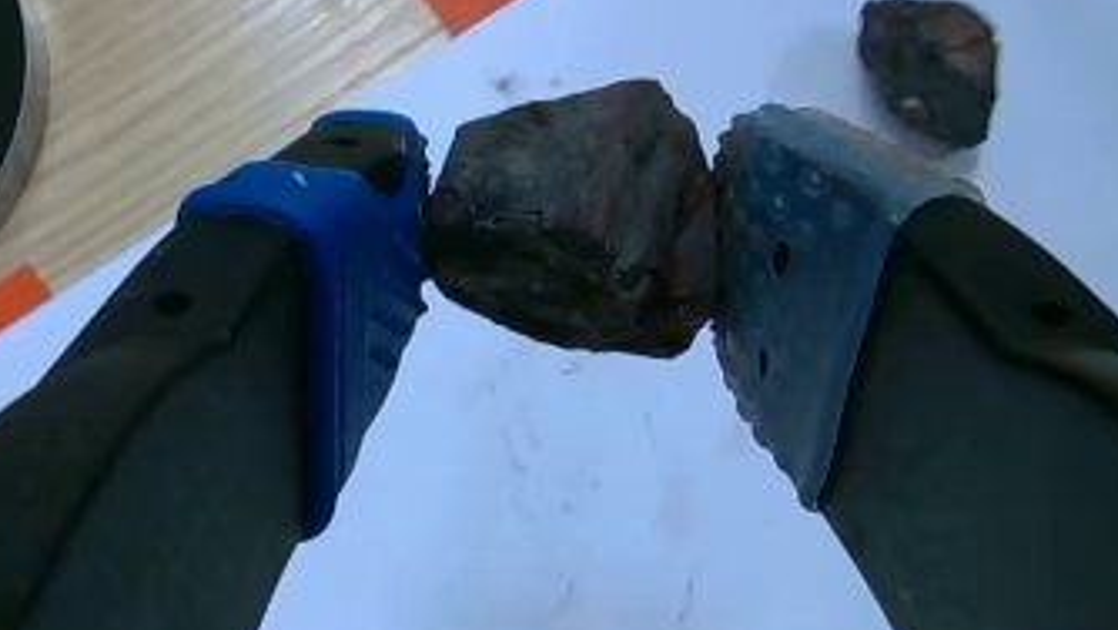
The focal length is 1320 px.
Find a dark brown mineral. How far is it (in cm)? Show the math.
Pixel: (928, 51)
Endpoints: (927, 1), (927, 135)
Span in the image = 135 - 1 = 134 px
Actual span: about 2.3 cm
Distance from the camera = focal length * actual span / span in the image = 1320 * 2.3 / 134 = 22.7 cm
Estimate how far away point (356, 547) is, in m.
0.212
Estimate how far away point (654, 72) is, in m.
0.232
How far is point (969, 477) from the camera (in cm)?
9.5
